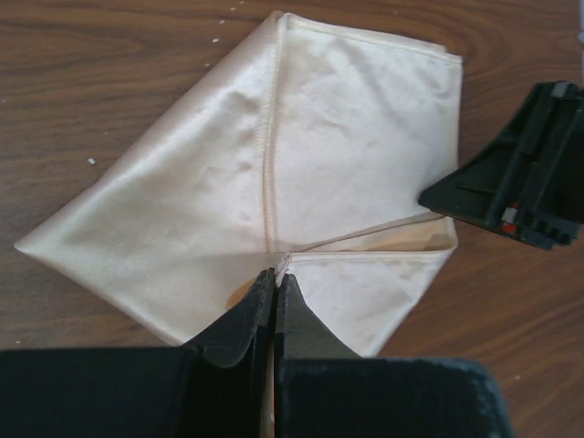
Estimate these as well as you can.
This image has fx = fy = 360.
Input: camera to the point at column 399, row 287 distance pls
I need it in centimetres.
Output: 29.8 cm.
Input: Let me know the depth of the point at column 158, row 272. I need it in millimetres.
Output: 210 mm.
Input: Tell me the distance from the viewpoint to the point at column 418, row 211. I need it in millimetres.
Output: 319 mm.
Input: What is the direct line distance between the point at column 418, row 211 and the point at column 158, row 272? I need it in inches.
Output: 8.8 in.
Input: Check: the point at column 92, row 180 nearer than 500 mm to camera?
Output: Yep.
